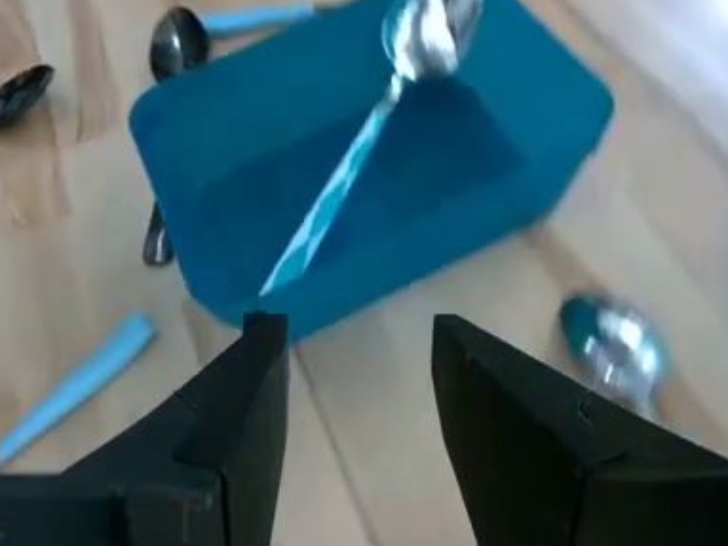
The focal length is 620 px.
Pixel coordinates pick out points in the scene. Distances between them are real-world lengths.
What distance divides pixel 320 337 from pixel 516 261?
0.098 metres

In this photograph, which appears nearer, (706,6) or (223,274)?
(223,274)

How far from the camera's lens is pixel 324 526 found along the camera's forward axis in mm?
250

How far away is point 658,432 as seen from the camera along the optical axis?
0.069 m

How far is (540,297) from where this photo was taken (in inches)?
11.26

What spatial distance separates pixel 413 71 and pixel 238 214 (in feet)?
0.373

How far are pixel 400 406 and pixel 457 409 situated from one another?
0.177 m

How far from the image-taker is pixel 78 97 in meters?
0.371

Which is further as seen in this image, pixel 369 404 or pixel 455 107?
pixel 455 107

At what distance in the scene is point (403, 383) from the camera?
273 mm

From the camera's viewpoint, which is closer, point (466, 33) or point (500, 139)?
point (466, 33)

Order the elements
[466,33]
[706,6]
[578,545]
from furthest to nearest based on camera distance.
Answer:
[706,6] > [466,33] > [578,545]

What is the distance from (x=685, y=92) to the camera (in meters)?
0.331

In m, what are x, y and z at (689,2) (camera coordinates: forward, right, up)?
(0.359, 0.184, 0.154)

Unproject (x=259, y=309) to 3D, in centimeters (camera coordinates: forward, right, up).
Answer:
(23.7, -4.1, -1.4)

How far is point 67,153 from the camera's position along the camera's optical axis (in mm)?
351

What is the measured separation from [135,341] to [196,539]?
25.2cm

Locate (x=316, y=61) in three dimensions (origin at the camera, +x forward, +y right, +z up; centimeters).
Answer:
(30.6, -2.4, 10.6)

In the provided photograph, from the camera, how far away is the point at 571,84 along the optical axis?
26.7 cm

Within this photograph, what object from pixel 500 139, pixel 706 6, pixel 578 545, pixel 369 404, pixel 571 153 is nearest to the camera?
pixel 578 545

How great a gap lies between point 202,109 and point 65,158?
11.2 centimetres

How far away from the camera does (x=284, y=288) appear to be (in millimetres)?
235

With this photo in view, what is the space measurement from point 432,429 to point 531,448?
0.196 metres
